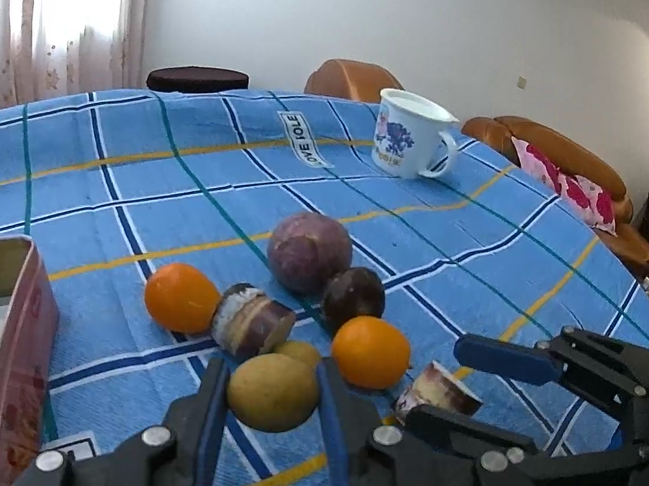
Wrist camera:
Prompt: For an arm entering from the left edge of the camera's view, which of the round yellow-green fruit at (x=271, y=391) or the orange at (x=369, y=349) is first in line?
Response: the round yellow-green fruit

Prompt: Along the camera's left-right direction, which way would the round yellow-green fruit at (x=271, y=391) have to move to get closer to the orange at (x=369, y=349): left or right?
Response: right

